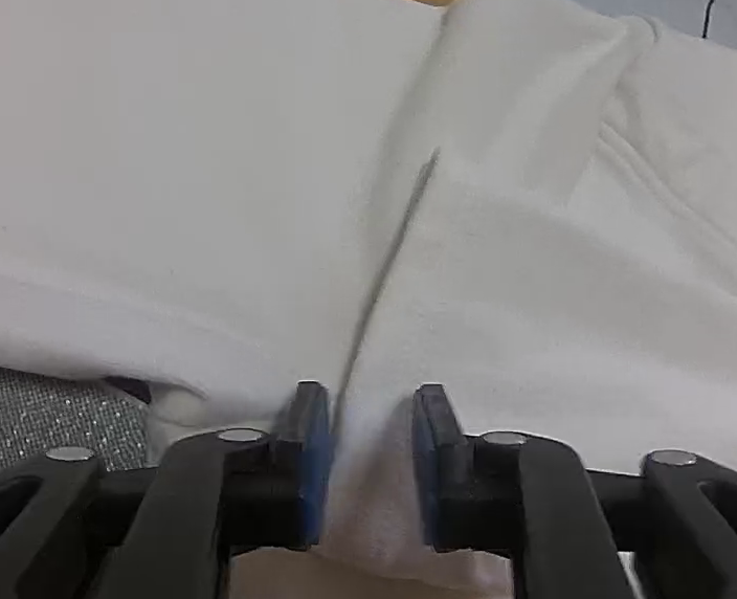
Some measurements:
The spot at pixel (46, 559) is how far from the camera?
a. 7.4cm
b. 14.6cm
a.
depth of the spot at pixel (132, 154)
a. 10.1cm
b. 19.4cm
b.
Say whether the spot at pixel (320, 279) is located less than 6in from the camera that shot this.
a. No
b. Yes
a.
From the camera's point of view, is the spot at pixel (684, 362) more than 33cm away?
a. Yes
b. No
b.
